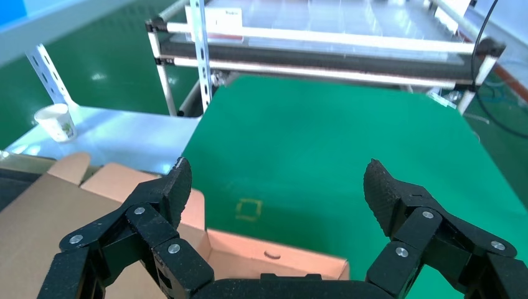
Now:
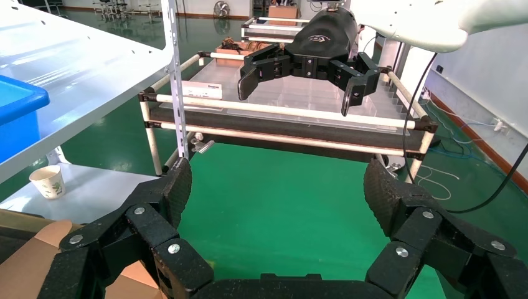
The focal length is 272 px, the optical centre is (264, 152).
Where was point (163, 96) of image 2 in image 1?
[175, 26]
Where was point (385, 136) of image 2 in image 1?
[434, 65]
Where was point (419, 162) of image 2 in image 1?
[471, 95]
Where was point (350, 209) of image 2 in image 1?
[410, 142]
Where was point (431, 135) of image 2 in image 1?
[493, 61]
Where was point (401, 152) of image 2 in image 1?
[452, 84]
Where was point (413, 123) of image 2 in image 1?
[471, 46]
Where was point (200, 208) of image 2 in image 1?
[235, 144]
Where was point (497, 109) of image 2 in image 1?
out of view
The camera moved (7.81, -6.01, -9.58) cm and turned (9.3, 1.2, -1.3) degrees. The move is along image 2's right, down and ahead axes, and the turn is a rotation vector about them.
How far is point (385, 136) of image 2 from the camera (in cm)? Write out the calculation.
Match in image 1: (434, 65)
Lens distortion: small
Without the rotation = (434, 65) rotated by (-9.3, -1.2, 1.3) degrees = (422, 116)
Shift in x = 422 − 385 = 37 px
Pixels from centre = 422 − 264 = 158 px
Depth = (focal length × move right − pixels from centre × move ahead) / shift = (272 × 7.81 − 158 × (-9.58)) / 37 = (2124.32 − (-1513.64)) / 37 = 3637.96 / 37 = 98.3 cm
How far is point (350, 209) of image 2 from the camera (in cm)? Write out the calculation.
Match in image 1: (410, 142)
Lens distortion: small
Without the rotation = (410, 142) rotated by (-9.3, -1.2, 1.3) degrees = (404, 189)
Shift in x = 404 − 350 = 54 px
Pixels from centre = 404 − 264 = 140 px
Depth = (focal length × move right − pixels from centre × move ahead) / shift = (272 × 7.81 − 140 × (-9.58)) / 54 = (2124.32 − (-1341.2)) / 54 = 3465.52 / 54 = 64.2 cm
